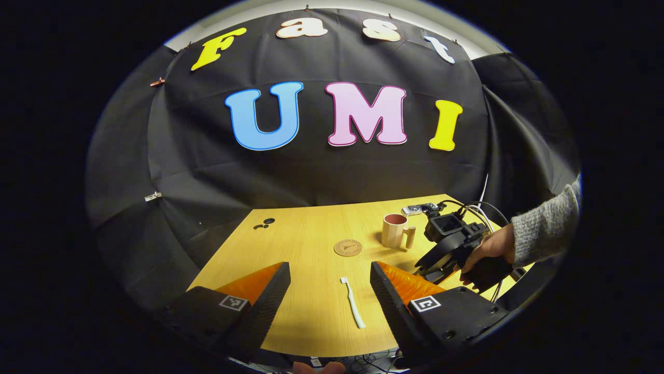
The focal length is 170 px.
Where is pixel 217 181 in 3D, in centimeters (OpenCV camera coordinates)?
(-37.1, -3.1, 45.0)

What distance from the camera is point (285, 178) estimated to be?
454 mm

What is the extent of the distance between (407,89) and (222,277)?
714 millimetres

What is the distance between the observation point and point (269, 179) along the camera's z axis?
45.1cm

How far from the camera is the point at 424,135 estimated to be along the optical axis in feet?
1.40

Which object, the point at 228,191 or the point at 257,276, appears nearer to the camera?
the point at 257,276

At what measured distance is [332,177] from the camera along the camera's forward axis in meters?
0.47

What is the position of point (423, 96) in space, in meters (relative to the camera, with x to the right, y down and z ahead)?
(0.274, -0.317, 0.366)

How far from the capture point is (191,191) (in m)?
0.45

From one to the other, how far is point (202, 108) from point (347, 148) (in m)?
0.46

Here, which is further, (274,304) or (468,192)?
(468,192)

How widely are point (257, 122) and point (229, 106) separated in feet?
0.35

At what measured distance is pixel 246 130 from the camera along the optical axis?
0.37 meters

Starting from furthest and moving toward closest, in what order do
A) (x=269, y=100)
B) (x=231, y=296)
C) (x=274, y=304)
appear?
(x=269, y=100) > (x=274, y=304) > (x=231, y=296)

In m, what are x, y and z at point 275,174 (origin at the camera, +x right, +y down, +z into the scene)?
(-0.158, -0.048, 0.446)

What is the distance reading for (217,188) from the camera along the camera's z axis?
462 millimetres

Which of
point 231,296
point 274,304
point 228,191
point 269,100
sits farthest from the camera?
point 228,191

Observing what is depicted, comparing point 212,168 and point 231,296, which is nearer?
point 231,296

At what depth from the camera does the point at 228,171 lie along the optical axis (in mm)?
433

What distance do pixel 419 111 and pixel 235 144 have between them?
0.54 metres

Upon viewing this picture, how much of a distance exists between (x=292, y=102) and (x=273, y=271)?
0.40 m

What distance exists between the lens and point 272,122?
36.6 cm

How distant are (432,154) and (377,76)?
12.70 inches
